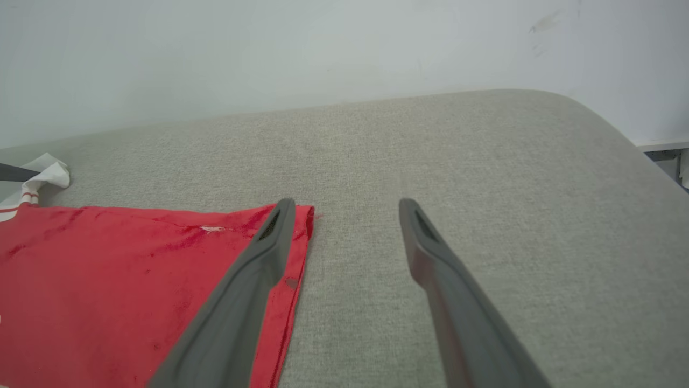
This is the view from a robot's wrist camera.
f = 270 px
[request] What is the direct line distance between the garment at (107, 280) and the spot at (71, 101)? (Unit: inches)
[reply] 21.6
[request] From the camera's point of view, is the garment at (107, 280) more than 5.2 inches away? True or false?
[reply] true
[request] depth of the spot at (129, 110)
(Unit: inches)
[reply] 20.5
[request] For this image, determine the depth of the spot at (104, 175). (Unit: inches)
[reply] 11.2
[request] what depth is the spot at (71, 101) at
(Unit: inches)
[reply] 19.8
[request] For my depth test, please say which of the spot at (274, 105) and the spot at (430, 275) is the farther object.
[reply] spot at (274, 105)
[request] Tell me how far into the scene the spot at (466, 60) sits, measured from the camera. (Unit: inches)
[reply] 18.1
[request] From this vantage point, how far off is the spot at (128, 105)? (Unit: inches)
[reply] 20.2
